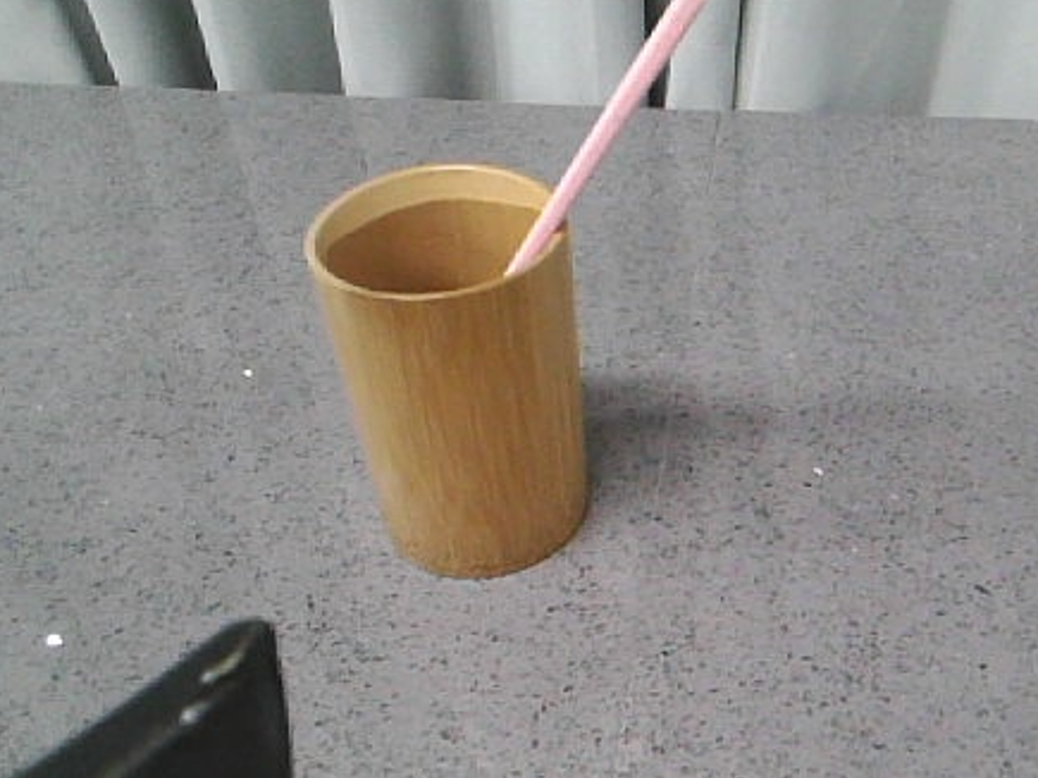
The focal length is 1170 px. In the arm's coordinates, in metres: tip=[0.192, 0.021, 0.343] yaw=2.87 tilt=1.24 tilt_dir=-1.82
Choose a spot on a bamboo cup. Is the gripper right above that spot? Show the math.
Bamboo cup: at (456, 356)
Where the gripper would land: below the image
Gap right in the image: about -0.079 m
Gap up in the image: about 0.212 m
Image right, in the arm's axes = (cos(yaw), sin(yaw)) = (cos(2.87), sin(2.87)) = (-0.963, 0.268)
Image up, in the arm's axes = (-sin(yaw), cos(yaw)) = (-0.268, -0.963)
Move = gap right * image right + gap up * image up = -0.079 * (-0.963, 0.268) + 0.212 * (-0.268, -0.963) = (0.019, -0.225) m
Target = tip + move = (0.192, 0.021) + (0.019, -0.225) = (0.211, -0.204) m
Distance to move = sqrt(0.019^2 + (-0.225)^2) = 0.226 m
Lined up (within 0.02 m)? 0.226 >= 0.02, so no
